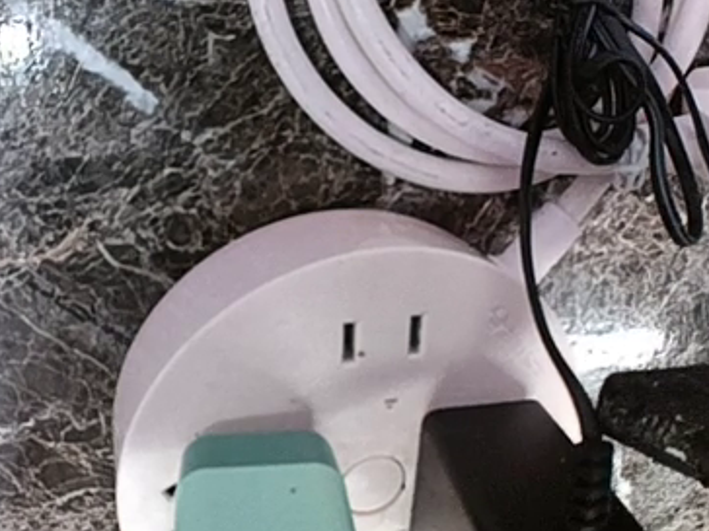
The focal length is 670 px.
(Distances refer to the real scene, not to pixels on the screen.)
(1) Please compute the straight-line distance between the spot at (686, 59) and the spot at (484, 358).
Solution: 8.2 cm
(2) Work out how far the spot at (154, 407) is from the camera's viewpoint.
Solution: 10.8 cm
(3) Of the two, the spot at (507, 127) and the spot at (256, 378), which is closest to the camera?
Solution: the spot at (256, 378)
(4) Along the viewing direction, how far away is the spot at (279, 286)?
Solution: 10.9 cm
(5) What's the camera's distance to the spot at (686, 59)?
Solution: 13.5 cm
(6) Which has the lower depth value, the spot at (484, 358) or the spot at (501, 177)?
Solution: the spot at (484, 358)
